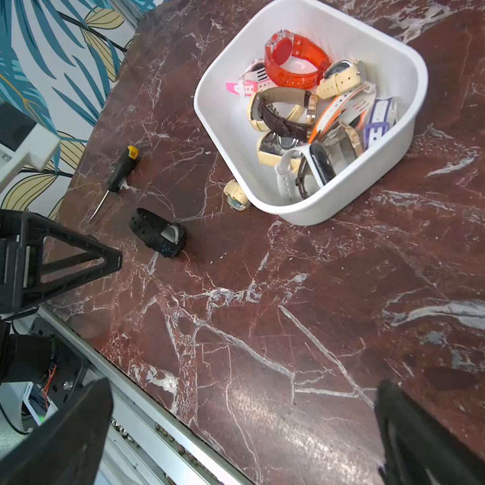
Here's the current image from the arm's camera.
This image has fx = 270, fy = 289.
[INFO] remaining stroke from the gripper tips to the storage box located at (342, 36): 25.8 cm
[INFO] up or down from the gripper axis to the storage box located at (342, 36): up
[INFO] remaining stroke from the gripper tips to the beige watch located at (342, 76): 20.9 cm
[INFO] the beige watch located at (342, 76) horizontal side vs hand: right
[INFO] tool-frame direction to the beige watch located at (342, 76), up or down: up
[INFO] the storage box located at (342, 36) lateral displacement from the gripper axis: 10.0 cm to the right
